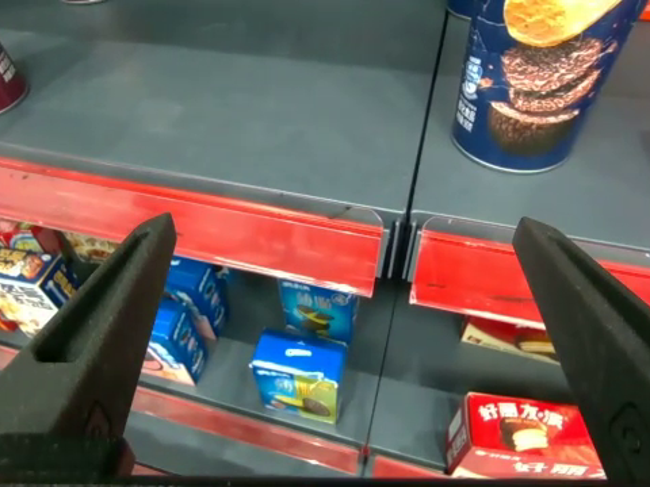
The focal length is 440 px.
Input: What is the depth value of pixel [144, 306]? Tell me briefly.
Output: 9.6 centimeters.
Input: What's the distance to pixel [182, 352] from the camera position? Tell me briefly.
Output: 50.2 centimeters, roughly.
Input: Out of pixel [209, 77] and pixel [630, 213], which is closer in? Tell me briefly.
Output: Pixel [630, 213] is nearer.
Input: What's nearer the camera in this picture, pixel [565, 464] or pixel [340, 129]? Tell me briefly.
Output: Going with pixel [340, 129].
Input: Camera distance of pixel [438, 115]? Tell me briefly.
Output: About 27.4 centimeters from the camera.
